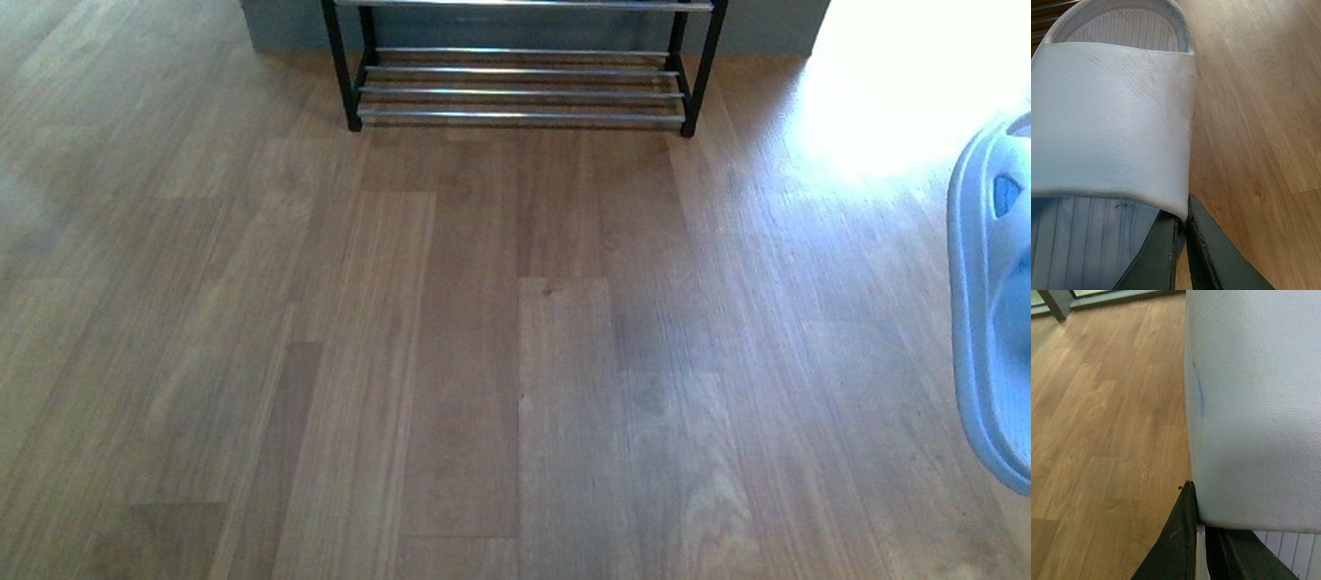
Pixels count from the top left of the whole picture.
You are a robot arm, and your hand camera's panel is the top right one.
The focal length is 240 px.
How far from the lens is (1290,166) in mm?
495

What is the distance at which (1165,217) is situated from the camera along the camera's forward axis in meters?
0.077

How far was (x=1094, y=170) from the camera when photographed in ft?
0.241

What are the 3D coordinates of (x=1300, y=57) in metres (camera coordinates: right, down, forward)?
(0.311, -0.219, 0.621)

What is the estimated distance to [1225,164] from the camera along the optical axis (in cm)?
50.3

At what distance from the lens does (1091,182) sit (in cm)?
7.2

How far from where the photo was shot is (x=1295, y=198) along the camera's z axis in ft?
1.527

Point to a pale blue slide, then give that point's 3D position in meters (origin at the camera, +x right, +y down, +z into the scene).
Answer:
(1102,120), at (-0.026, -0.008, 0.083)

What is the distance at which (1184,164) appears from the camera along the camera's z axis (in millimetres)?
91

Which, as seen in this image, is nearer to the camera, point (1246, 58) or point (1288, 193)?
point (1288, 193)

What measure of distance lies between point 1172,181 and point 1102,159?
2.5 centimetres

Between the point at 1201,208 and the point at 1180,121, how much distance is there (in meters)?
0.034

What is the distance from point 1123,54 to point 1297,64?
2.057ft

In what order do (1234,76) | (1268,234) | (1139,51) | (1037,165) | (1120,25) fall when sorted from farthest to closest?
(1234,76) > (1268,234) > (1120,25) > (1139,51) > (1037,165)

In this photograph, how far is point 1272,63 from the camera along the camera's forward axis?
0.615 metres

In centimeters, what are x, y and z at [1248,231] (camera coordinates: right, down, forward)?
(13.0, 15.6, 44.0)

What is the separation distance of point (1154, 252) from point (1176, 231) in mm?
12

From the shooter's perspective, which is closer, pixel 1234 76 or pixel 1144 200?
pixel 1144 200
